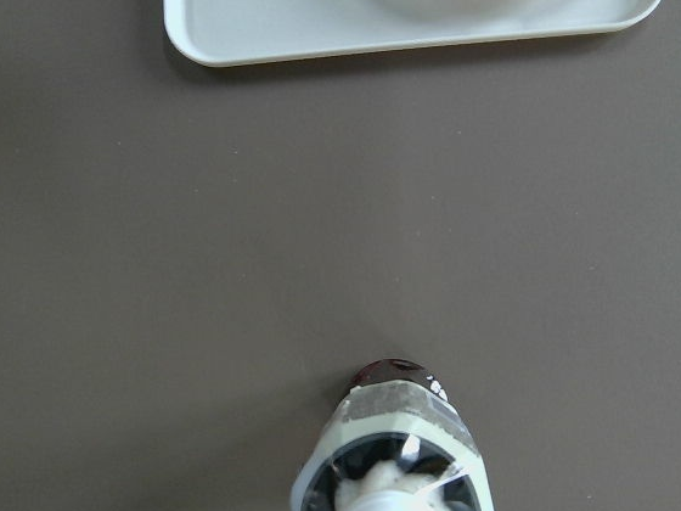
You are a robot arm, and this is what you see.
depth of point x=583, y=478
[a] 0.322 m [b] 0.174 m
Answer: [a]
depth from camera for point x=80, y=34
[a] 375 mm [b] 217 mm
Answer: [a]
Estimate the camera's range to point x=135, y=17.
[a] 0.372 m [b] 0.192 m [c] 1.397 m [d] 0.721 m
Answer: [a]
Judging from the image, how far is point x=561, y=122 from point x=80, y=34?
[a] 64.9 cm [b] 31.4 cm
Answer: [b]
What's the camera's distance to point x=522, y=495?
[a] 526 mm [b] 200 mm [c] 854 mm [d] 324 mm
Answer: [d]
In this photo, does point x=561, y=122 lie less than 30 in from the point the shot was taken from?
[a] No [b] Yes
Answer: [b]
